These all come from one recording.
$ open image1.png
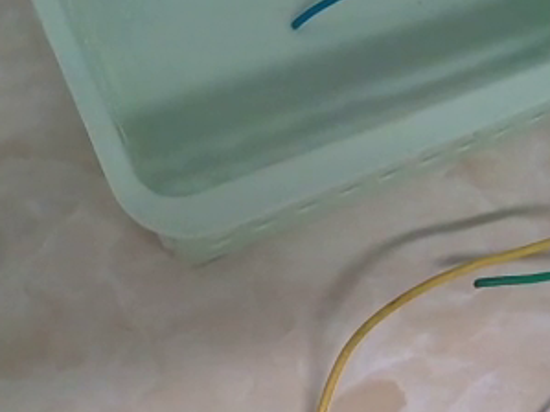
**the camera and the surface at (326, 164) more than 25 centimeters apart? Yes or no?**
No

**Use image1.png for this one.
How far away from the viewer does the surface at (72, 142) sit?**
Its depth is about 26 centimeters.

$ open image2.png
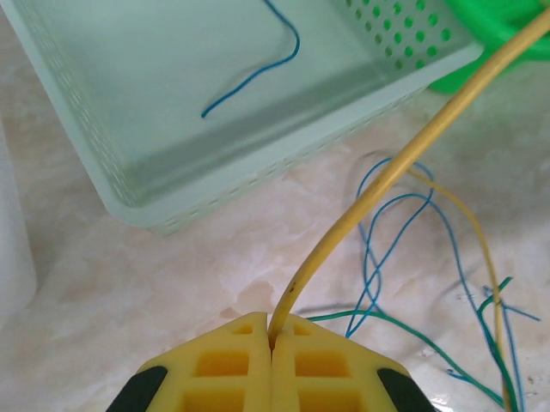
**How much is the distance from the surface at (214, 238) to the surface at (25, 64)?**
Looks like 20 centimeters.

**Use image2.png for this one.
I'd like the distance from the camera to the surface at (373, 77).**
Roughly 30 centimeters.

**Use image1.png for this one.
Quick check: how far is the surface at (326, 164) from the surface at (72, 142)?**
Straight line: 12 centimeters.

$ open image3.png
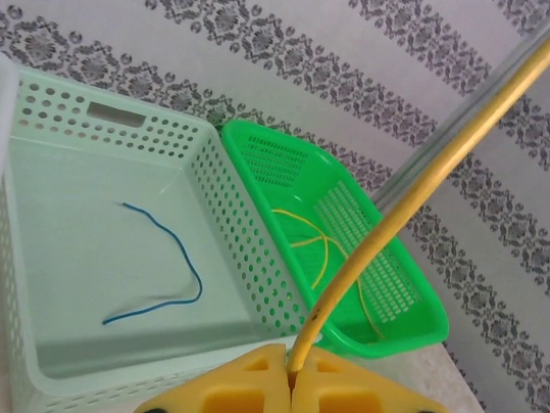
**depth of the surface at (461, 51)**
69 centimeters.

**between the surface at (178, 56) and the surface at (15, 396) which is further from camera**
The surface at (178, 56) is deeper.

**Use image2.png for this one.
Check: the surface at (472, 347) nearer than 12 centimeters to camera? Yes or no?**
No

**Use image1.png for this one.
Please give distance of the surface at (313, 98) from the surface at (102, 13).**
I get 8 centimeters.

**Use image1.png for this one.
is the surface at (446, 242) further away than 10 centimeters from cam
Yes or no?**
Yes

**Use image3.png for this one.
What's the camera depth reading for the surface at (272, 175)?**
Roughly 67 centimeters from the viewpoint.

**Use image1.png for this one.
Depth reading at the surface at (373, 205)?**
It's about 26 centimeters away.

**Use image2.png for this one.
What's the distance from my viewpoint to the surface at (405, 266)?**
Depth: 25 centimeters.

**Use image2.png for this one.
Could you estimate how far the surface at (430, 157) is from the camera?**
It's 28 centimeters away.

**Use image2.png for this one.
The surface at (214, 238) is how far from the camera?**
The camera is 24 centimeters from the surface at (214, 238).

